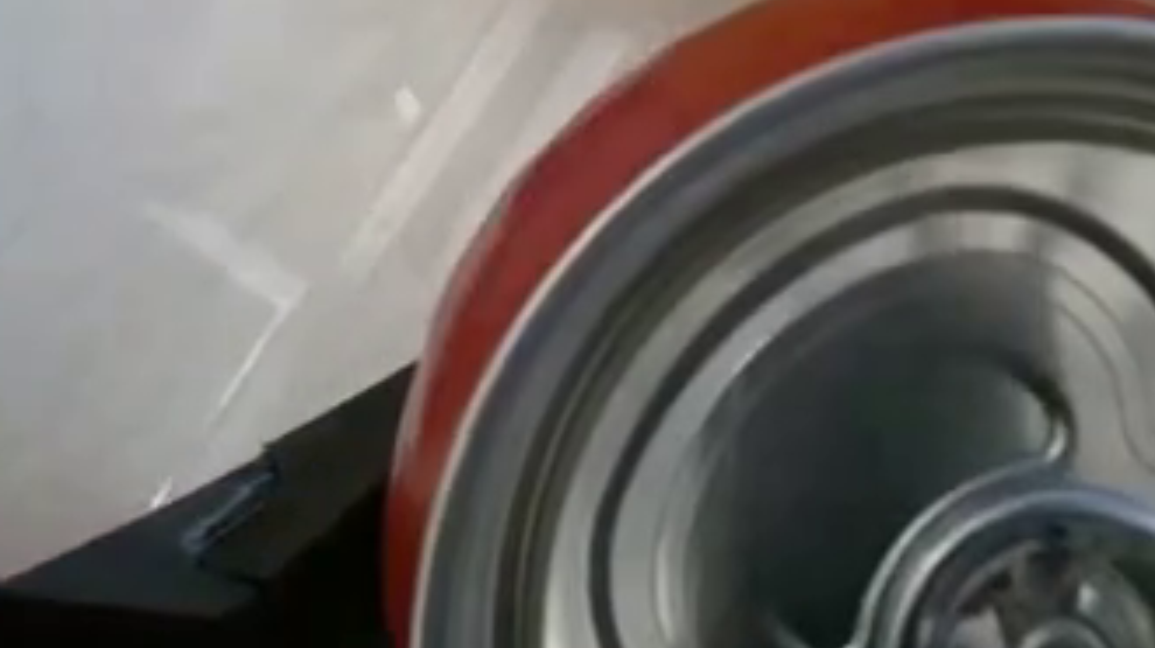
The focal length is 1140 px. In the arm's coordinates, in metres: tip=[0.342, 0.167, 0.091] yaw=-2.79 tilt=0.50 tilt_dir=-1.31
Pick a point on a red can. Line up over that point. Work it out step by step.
Red can: at (1016, 411)
Spot straight below the gripper: (845, 377)
Error right in the picture ≈ 0.003 m
Error up in the picture ≈ -0.001 m
Picture right, in the arm's axes = (cos(yaw), sin(yaw)) = (cos(-2.79), sin(-2.79)) = (-0.939, -0.344)
Picture up, in the arm's axes = (-sin(yaw), cos(yaw)) = (0.344, -0.939)
Move = error right × picture right + error up × picture up = 0.003 × (-0.939, -0.344) + (-0.001) × (0.344, -0.939) = (-0.003, 0.000) m
New position = tip + move = (0.342, 0.167) + (-0.003, 0.000) = (0.339, 0.167) m
Distance to move = √((-0.003)² + 0.000²) = 0.003 m
Lined up before the move (within 0.02 m)? 0.003 < 0.02, so yes
